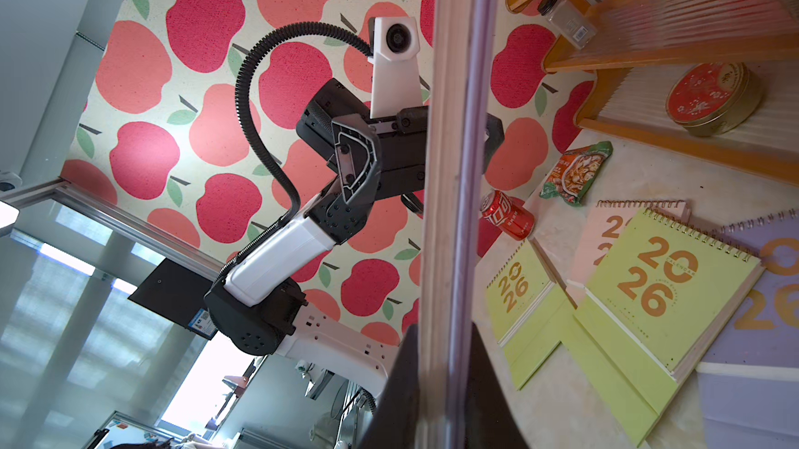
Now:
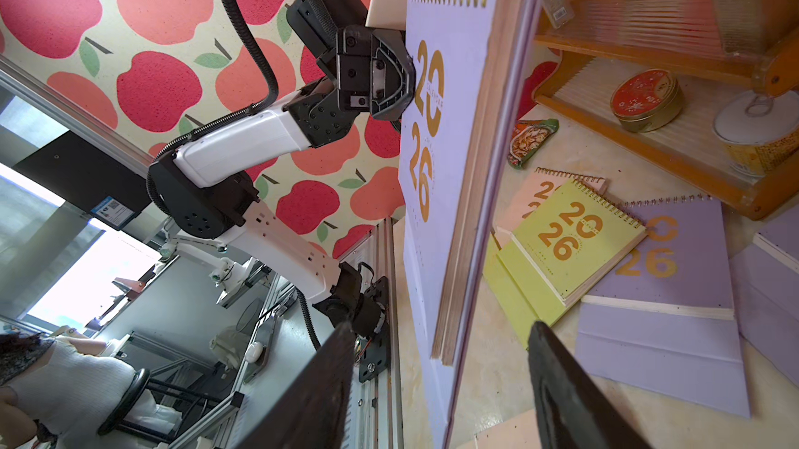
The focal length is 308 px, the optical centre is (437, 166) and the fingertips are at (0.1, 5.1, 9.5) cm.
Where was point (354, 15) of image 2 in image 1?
[355, 110]
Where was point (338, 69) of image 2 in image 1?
[339, 166]
